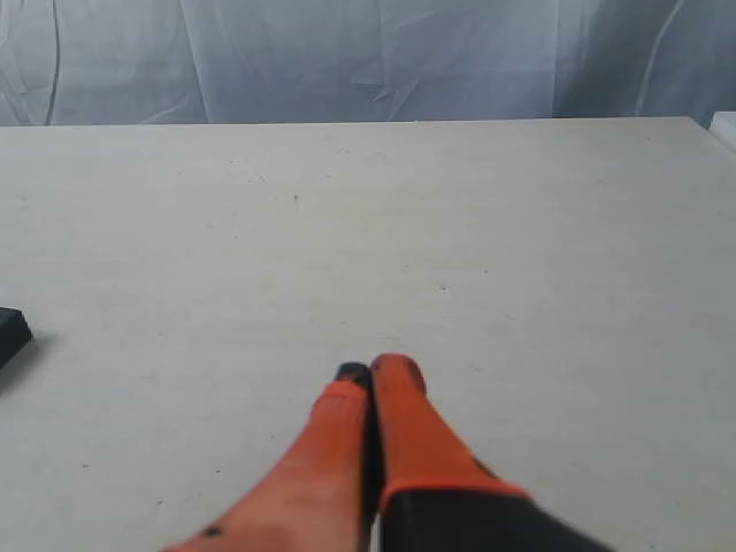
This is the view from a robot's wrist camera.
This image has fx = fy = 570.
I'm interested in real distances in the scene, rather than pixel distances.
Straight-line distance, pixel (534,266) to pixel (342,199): 19 cm.
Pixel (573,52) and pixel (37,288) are 65 cm apart.
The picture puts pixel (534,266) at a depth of 45 cm.
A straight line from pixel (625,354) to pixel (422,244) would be 18 cm long.
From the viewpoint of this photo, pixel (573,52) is 73 cm away.
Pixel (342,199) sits 54 cm from the camera.
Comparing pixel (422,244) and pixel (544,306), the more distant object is pixel (422,244).
